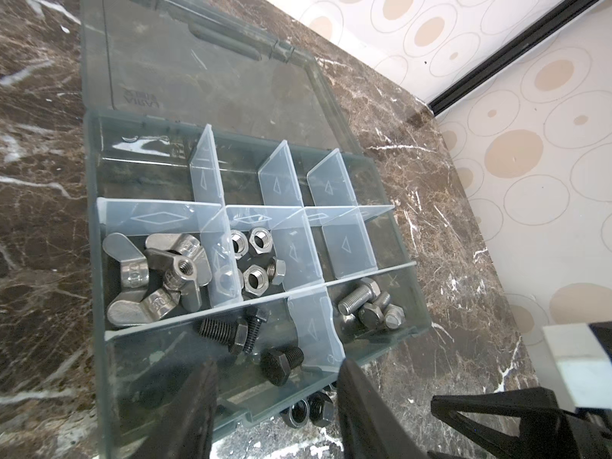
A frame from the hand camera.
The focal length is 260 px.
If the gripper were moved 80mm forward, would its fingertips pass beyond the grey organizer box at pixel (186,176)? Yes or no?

no

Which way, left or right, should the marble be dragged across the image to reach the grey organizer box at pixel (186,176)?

right

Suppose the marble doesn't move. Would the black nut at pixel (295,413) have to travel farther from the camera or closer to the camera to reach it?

closer

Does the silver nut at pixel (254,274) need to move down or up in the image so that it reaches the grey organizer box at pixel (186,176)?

up

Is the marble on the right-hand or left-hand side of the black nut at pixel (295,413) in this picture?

left

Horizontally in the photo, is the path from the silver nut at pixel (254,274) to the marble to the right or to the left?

left

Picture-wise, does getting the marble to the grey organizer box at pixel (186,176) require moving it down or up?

up

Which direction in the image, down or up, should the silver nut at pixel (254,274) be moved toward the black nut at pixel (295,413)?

down

